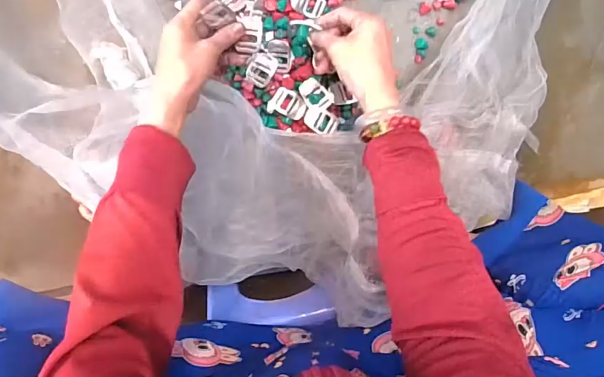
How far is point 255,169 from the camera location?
504mm

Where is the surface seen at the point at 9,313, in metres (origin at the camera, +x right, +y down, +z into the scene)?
(-0.266, 0.114, 0.321)

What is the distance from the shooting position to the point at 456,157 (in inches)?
16.79

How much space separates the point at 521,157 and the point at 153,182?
1.609 feet

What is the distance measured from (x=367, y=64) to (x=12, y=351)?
1.352 ft

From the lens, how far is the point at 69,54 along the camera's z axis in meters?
0.475

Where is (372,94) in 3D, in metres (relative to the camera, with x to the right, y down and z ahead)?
(0.068, -0.086, 0.392)

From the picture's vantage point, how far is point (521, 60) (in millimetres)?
497

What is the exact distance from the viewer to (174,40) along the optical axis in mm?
381

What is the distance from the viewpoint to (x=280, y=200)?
48.7 centimetres

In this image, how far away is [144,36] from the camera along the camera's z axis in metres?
0.466

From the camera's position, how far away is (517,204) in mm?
412

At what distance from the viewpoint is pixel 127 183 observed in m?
0.335

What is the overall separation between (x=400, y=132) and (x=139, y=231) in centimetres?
23.7

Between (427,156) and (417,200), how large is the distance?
1.66 inches

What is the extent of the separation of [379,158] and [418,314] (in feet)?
0.451

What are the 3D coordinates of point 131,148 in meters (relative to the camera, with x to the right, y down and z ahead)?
(-0.142, -0.036, 0.346)
